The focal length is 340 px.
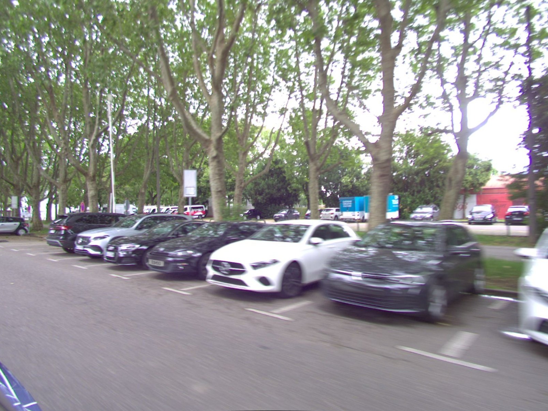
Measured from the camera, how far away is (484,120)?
17.1 metres

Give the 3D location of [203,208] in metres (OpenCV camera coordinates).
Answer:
(-12.09, 0.46, 58.76)

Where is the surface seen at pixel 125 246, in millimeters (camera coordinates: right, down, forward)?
(-4063, 1100, 9354)

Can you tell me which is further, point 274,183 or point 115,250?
point 274,183

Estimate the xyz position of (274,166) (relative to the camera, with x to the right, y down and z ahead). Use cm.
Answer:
(9, -539, 4857)

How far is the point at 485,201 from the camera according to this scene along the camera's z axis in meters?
34.4

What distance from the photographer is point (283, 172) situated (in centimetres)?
5090

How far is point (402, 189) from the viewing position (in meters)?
37.1

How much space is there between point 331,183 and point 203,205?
98.0 feet

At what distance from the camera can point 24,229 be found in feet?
92.0

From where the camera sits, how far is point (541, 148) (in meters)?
14.2

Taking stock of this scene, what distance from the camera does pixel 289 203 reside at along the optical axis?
4813 centimetres

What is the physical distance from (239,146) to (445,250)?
24.4m

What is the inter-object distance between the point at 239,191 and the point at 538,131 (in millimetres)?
17187

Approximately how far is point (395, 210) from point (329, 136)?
17.2 m

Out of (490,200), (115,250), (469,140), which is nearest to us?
(115,250)

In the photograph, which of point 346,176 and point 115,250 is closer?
point 115,250

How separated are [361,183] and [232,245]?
34.2 m

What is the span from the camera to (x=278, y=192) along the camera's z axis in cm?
4842

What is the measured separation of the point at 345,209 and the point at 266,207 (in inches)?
630

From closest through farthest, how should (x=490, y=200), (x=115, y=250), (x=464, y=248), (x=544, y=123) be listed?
(x=464, y=248) < (x=115, y=250) < (x=544, y=123) < (x=490, y=200)

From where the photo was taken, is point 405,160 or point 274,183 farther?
point 274,183

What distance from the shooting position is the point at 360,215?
1400 inches
